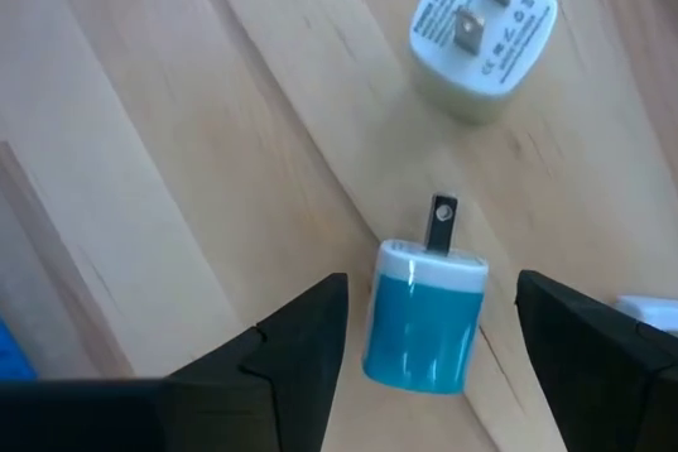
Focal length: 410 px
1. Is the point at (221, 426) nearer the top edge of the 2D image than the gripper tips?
no
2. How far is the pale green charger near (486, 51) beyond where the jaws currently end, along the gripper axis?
0.6 cm
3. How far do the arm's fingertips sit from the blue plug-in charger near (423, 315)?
0.8 cm
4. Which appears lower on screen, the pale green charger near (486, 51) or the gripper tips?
the gripper tips
